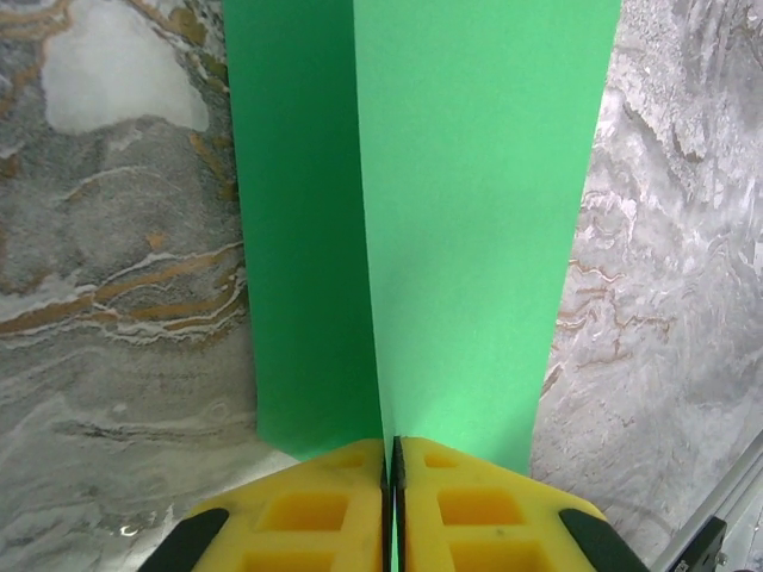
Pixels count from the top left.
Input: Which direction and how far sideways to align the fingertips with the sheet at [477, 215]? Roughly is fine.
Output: 2 centimeters right to line up with the sheet at [477, 215].
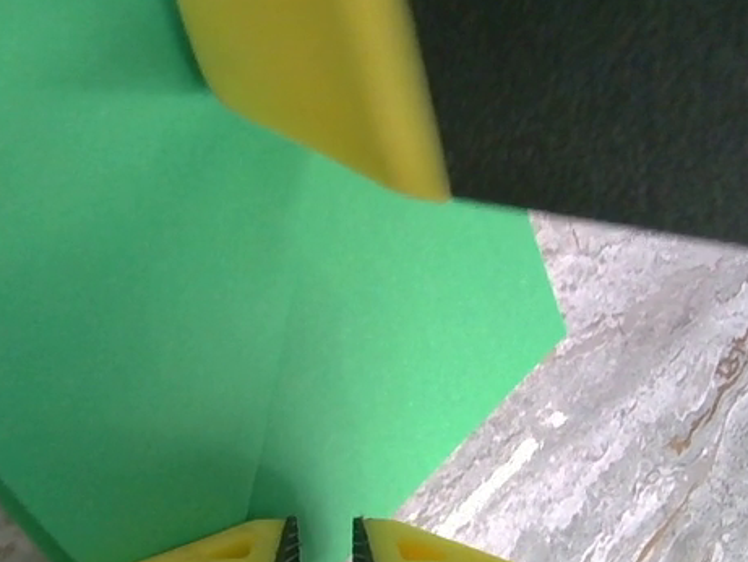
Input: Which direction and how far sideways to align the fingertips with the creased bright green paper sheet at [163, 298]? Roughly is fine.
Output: 2 centimeters left to line up with the creased bright green paper sheet at [163, 298].
